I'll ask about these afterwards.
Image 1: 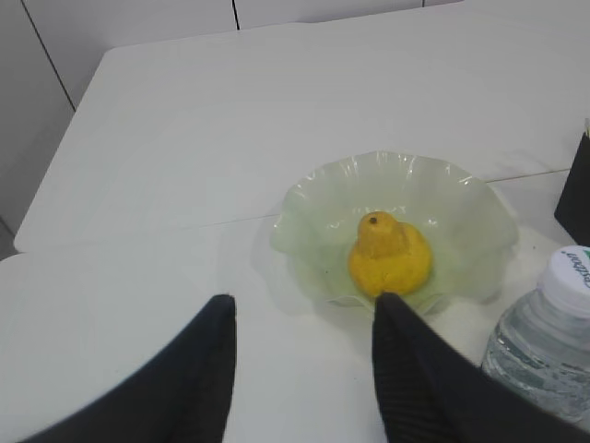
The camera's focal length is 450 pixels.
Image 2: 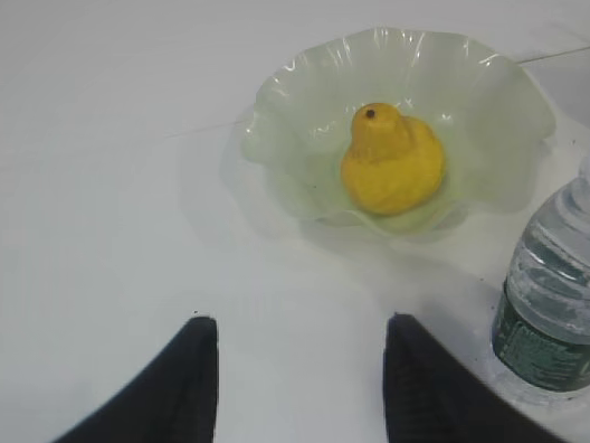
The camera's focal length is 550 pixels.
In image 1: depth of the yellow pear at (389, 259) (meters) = 0.383
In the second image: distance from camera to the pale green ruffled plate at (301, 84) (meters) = 0.456
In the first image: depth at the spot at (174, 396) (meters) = 0.073
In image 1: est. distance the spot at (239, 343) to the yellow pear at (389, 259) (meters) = 0.151
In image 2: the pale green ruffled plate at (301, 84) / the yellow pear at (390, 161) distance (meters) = 0.128
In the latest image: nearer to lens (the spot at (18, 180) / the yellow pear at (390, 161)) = yellow pear at (390, 161)
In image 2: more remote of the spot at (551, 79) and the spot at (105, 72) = spot at (105, 72)
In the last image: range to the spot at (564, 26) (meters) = 0.532
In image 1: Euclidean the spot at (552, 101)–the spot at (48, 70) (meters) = 0.960
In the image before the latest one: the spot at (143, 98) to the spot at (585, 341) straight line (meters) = 0.737
